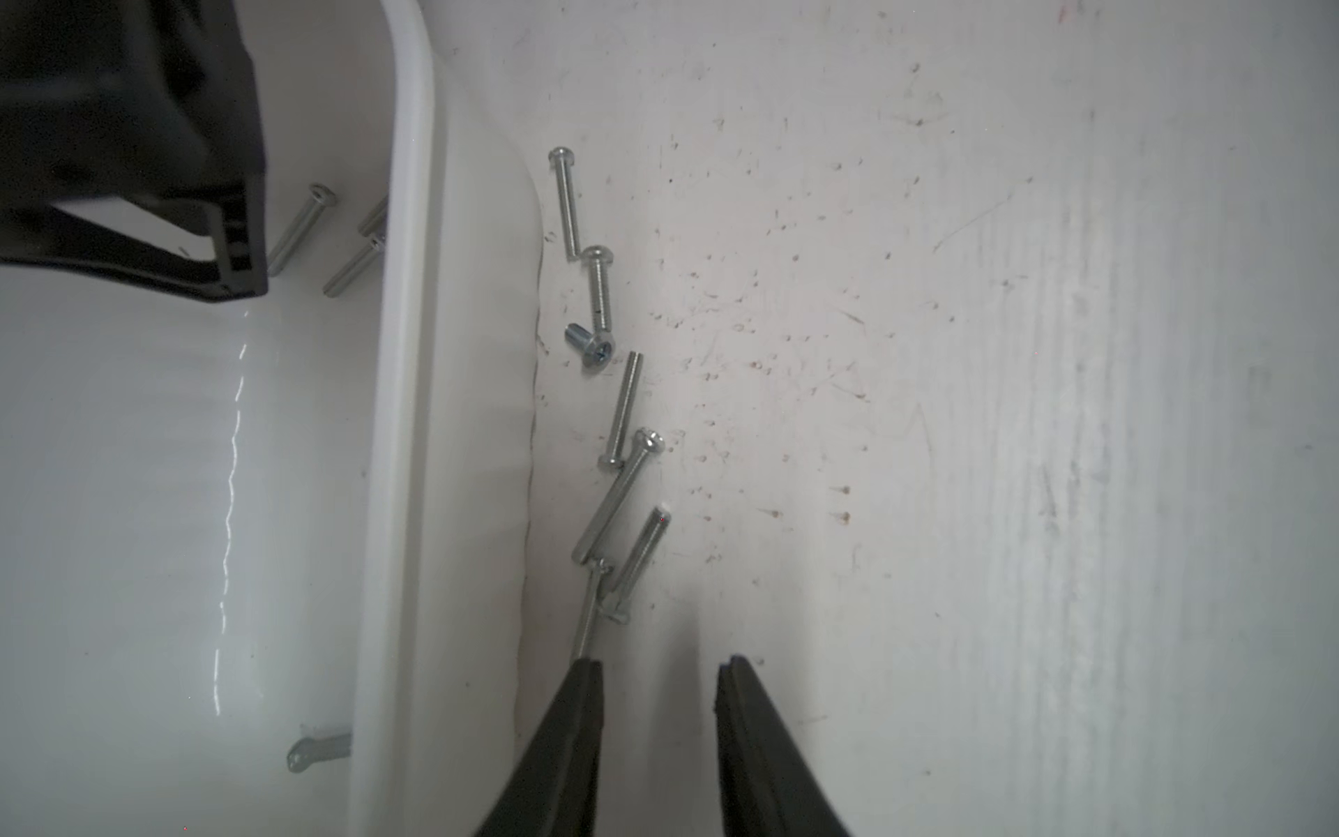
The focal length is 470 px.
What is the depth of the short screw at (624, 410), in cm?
13.2
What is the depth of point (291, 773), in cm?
17.5
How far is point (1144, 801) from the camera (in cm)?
10.1
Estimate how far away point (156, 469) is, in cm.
17.8
